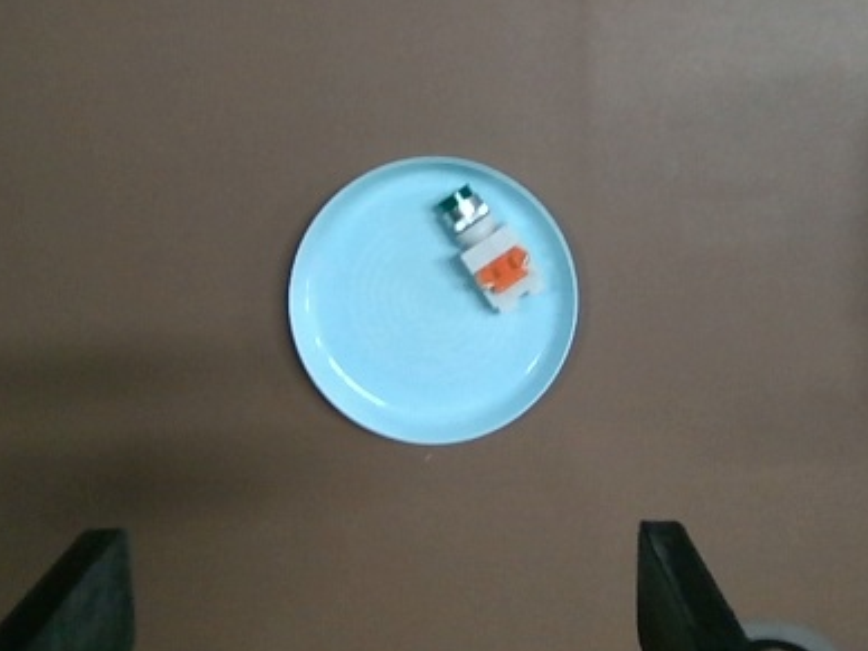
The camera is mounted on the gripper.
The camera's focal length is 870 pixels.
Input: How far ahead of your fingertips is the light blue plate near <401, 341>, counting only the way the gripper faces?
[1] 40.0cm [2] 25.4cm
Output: 1
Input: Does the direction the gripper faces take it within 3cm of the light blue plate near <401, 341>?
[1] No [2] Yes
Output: 1
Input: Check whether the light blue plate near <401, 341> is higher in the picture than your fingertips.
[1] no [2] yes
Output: 2
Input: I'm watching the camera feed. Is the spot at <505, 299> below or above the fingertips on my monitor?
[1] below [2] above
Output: 2
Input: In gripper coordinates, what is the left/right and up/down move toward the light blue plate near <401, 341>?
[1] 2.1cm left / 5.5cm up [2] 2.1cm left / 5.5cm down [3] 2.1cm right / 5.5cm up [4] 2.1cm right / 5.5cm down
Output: 2
